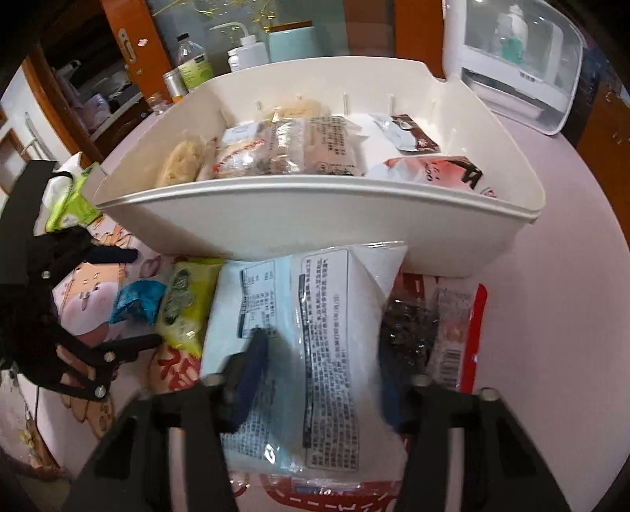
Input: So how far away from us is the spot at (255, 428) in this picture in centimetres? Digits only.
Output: 10.3
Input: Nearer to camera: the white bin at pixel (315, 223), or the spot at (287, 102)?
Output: white bin at pixel (315, 223)
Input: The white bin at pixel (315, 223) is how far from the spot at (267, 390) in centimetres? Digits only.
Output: 8.7
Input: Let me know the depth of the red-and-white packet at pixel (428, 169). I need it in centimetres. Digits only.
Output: 11.5
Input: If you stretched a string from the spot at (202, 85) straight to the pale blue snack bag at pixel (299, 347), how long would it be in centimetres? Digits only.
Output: 33.9
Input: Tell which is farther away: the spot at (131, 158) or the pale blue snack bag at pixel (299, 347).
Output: spot at (131, 158)
